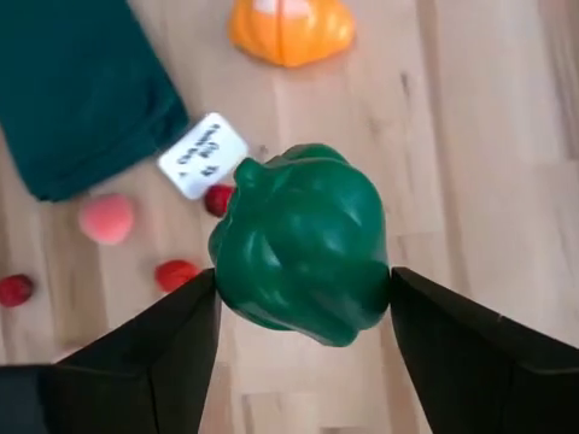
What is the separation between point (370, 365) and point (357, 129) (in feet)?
0.462

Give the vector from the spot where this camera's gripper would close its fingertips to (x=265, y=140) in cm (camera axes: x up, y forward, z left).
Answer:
(6.6, 13.2, 2.1)

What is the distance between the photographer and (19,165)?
0.253 m

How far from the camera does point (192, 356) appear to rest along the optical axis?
7.8 cm

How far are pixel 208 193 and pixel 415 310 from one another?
0.165 metres

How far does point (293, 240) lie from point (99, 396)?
51mm

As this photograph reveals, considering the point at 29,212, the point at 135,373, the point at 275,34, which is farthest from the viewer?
the point at 29,212

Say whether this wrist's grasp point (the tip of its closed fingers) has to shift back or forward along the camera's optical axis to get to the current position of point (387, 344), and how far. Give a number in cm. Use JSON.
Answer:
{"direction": "forward", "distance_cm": 12.3}

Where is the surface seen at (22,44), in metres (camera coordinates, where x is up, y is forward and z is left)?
(0.118, 0.255, 0.182)

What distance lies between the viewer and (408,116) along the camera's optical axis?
0.230 m

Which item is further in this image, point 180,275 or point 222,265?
point 180,275

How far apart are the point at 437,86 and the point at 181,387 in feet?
0.707

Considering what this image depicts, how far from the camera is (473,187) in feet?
0.737

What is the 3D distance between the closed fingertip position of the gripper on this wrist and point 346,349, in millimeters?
143

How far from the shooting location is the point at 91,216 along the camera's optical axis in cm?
23.2

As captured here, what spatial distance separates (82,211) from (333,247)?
0.662 feet

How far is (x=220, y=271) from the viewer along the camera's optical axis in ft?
0.308

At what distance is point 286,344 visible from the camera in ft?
0.793

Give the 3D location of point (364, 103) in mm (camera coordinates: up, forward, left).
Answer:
(67, 233, -44)

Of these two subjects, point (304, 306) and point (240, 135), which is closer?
point (304, 306)

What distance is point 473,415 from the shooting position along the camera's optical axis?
0.069 meters

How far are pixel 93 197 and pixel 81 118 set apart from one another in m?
0.052

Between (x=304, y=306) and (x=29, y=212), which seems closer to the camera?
(x=304, y=306)

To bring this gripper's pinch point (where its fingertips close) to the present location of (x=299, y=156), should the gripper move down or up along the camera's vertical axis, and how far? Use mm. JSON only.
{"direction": "up", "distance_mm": 36}

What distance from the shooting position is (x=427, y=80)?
0.748 feet

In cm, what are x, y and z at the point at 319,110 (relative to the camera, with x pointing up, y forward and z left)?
(6.4, 23.7, -1.8)

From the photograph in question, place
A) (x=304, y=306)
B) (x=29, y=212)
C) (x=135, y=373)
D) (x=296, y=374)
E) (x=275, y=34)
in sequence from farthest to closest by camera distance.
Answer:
(x=29, y=212) → (x=296, y=374) → (x=275, y=34) → (x=304, y=306) → (x=135, y=373)
